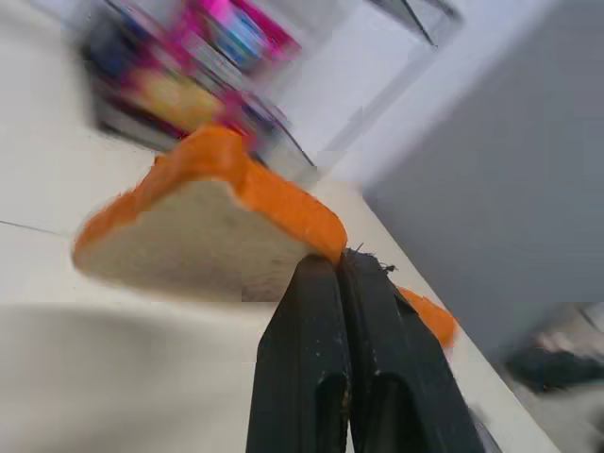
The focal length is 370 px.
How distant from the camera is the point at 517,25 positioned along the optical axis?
2.720 ft

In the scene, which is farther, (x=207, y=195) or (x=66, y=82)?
(x=66, y=82)

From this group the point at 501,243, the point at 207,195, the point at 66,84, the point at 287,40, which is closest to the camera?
the point at 207,195

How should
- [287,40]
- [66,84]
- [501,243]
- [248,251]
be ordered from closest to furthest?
[248,251], [66,84], [287,40], [501,243]

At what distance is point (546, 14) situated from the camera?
2.670ft

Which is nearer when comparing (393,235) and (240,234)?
(240,234)

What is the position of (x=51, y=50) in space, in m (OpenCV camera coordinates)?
(-0.279, -0.198, 0.408)

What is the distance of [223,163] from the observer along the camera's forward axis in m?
0.07

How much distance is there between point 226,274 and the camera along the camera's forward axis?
0.11 metres

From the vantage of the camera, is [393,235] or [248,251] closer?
[248,251]

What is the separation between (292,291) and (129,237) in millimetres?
47

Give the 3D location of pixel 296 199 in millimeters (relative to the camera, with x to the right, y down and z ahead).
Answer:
(-1, -6, 84)

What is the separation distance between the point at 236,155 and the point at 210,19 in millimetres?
357

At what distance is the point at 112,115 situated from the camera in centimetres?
40.0

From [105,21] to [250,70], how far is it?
16.1 cm

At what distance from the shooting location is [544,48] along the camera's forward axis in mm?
810

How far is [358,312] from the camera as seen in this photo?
68 millimetres

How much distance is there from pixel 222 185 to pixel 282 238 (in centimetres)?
2.1

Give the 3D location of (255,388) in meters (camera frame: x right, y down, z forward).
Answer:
(-0.008, 0.028, 0.066)

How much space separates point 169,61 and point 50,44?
16.0 cm

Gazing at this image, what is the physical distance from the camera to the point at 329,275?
77mm

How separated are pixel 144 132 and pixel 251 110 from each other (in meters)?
0.16

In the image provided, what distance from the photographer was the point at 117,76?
0.38 metres
